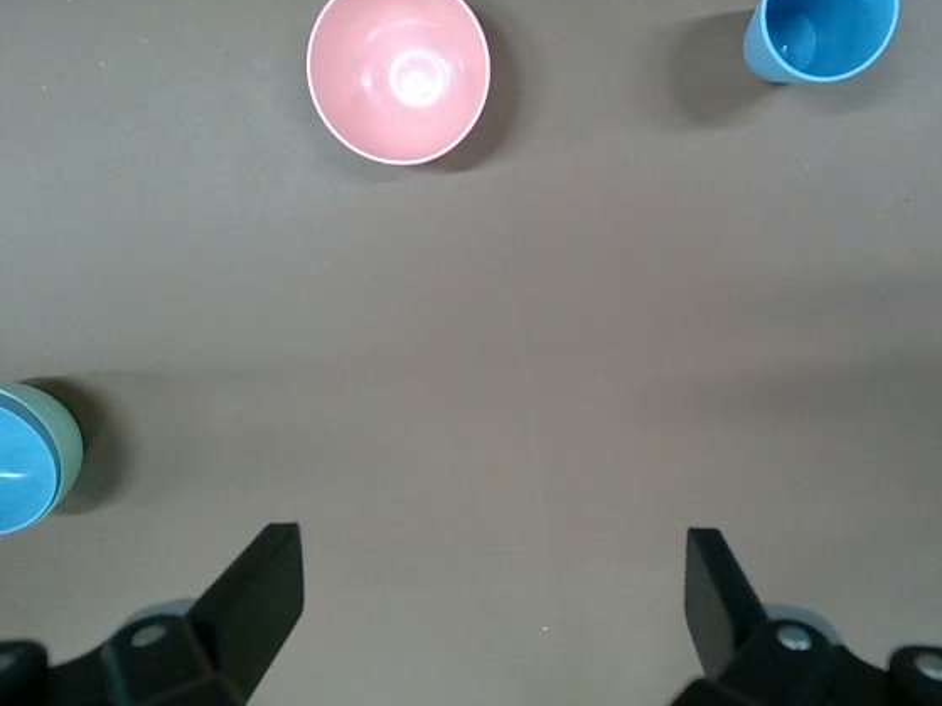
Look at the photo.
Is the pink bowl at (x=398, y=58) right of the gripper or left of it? left
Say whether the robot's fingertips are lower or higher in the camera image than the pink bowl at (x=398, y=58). lower
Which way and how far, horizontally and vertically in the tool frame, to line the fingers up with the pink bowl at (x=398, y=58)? left 10 cm / up 21 cm
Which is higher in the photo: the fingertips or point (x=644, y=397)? point (x=644, y=397)
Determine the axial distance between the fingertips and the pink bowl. about 38 cm
